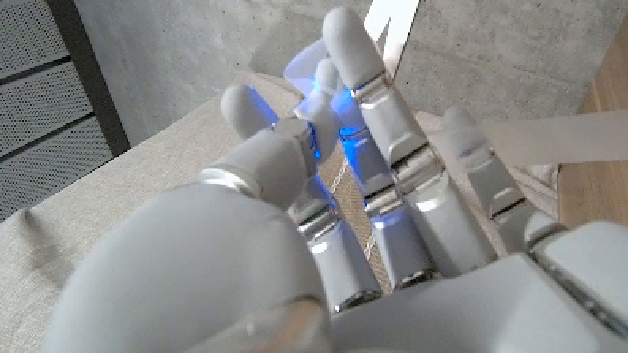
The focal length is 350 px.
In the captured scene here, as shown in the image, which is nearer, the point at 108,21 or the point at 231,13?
the point at 231,13

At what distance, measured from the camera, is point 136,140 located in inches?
61.83

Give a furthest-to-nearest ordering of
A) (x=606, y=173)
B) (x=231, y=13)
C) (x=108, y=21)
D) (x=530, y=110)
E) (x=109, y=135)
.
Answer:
(x=109, y=135) > (x=108, y=21) > (x=231, y=13) > (x=530, y=110) > (x=606, y=173)

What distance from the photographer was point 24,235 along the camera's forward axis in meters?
0.58

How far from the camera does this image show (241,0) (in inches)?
39.18

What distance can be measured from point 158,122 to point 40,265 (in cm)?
97.3

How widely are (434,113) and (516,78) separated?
20.8 cm

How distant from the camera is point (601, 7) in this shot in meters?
0.60

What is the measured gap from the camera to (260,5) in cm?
97.4

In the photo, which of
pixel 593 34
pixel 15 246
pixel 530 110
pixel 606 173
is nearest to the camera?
pixel 606 173

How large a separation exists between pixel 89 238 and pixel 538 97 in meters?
0.89

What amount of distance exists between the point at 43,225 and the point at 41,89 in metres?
0.88

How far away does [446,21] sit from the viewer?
0.76 meters

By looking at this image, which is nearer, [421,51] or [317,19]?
[421,51]

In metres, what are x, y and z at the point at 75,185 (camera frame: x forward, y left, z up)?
(0.686, 0.403, -0.017)

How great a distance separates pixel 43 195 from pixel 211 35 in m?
0.81

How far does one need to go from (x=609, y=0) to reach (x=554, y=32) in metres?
0.10

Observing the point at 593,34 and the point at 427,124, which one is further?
the point at 427,124

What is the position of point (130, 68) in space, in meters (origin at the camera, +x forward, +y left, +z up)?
(1.355, 0.616, 0.338)

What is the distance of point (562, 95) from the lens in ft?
2.31

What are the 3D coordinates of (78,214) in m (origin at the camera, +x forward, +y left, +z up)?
(0.635, 0.370, -0.058)

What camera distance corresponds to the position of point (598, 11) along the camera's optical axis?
605 millimetres

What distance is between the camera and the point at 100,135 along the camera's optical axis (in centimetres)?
150.7
